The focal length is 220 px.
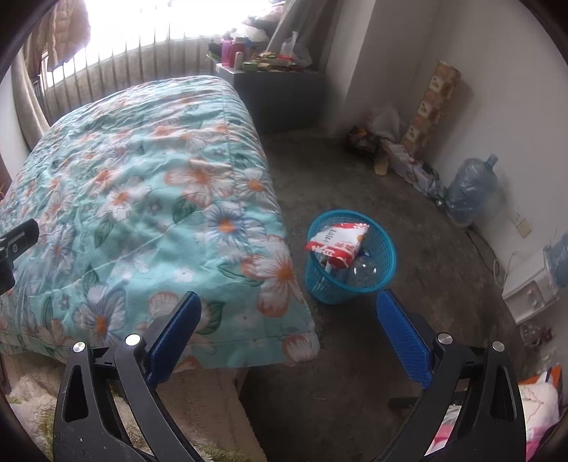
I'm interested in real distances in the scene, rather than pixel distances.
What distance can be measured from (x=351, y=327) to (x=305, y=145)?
0.946m

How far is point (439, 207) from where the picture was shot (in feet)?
3.308

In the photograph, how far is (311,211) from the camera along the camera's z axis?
2.805ft

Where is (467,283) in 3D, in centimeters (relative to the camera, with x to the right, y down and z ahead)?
(86.0, 22.7, 77.2)

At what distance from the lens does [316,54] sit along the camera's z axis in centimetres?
104.5

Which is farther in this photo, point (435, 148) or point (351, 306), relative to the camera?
point (435, 148)

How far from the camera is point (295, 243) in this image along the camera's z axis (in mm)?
758

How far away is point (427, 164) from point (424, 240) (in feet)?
1.838

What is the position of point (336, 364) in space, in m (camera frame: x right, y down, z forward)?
(0.135, 0.364, 0.537)

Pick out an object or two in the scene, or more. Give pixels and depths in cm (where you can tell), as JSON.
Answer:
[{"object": "clear bottle", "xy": [364, 270]}, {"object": "red-and-white wrapper", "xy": [337, 241], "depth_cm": 51.5}]

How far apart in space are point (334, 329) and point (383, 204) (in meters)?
0.639

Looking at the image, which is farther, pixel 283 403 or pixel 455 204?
pixel 455 204

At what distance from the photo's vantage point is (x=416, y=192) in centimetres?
108.5

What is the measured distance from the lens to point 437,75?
75.8 cm

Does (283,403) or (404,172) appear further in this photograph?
(404,172)

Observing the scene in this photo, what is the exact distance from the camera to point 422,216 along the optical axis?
3.184ft

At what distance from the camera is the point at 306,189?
92.7cm

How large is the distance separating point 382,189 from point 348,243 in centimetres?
66.8
